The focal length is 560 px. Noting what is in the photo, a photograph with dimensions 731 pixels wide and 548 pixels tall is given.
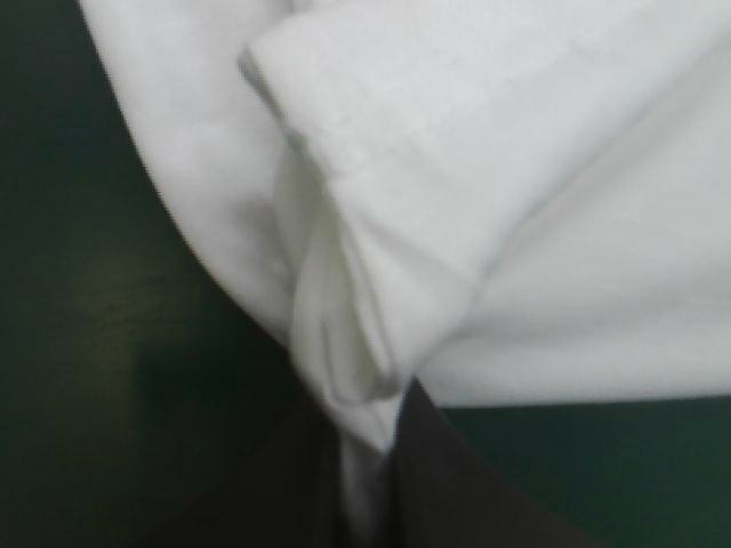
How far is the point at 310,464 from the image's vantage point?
3.02 inches

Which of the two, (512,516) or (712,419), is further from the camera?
(712,419)

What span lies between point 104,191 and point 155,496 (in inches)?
2.43

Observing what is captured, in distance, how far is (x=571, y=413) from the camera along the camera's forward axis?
118 millimetres

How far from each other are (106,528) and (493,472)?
85 millimetres

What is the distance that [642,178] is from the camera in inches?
4.65

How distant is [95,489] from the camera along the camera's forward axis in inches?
4.49

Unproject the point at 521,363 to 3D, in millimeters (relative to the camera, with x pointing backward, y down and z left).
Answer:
(-115, 24, -32)

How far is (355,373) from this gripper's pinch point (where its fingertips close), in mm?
19

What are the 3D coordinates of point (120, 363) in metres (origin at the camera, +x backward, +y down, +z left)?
(-0.113, 0.023, 0.048)

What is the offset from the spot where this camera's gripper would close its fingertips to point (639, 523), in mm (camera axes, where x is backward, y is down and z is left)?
(-1, 28, -58)

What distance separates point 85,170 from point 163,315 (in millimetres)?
31

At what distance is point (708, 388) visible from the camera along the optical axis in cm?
11.7

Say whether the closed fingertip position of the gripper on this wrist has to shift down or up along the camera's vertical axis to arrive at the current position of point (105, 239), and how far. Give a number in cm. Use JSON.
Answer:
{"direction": "up", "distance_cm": 3.3}

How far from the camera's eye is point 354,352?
0.343 ft

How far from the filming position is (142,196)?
109 mm

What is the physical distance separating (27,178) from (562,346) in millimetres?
109

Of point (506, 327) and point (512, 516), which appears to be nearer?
point (512, 516)

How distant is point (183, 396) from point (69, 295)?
0.098 ft

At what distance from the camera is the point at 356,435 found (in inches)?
3.69

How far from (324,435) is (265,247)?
4.1 centimetres

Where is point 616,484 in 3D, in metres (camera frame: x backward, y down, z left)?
(-0.120, 0.050, -0.054)

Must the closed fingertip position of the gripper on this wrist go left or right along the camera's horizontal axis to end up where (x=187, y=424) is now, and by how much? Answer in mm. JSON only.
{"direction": "left", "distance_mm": 37}

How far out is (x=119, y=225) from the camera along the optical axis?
0.11m
